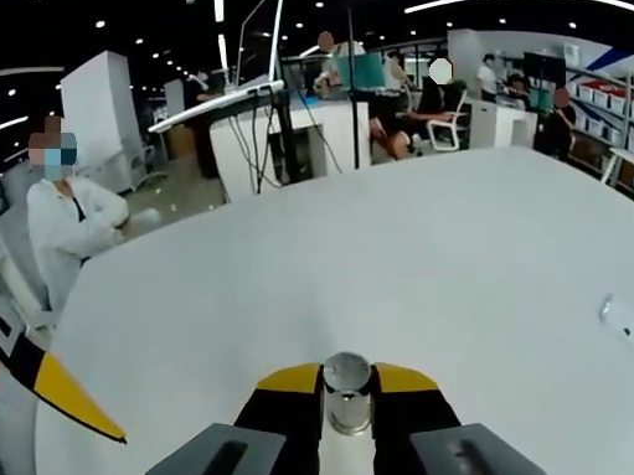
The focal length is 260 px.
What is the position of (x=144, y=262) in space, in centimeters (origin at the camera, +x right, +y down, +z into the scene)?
(-23.6, 3.1, 30.1)

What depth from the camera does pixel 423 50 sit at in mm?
3684

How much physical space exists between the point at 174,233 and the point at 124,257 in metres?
0.09

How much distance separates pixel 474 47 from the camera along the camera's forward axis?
120.54 inches

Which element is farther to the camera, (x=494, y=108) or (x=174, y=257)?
(x=494, y=108)

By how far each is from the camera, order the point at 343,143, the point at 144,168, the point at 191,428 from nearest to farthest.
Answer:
the point at 191,428 < the point at 343,143 < the point at 144,168

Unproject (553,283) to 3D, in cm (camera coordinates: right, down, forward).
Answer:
(23.6, 4.4, 17.9)

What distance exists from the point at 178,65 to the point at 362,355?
16.307ft

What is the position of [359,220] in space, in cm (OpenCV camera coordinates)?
(5.2, -2.1, 31.9)

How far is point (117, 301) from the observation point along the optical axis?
0.781 ft

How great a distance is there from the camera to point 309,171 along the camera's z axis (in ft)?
7.28

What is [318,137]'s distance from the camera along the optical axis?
75.33 inches

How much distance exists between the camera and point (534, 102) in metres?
2.23

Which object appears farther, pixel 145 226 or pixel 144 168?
pixel 144 168

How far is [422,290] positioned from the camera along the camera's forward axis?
209 mm

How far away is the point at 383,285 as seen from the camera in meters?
0.22

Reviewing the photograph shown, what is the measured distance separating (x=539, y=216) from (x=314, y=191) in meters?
0.35

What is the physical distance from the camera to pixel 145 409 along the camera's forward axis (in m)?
0.13

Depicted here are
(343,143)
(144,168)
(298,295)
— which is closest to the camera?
(298,295)

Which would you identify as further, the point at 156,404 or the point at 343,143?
the point at 343,143

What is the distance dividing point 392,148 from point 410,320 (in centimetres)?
194.8

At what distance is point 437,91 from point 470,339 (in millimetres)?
2372

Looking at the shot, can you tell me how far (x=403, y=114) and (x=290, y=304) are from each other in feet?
7.23
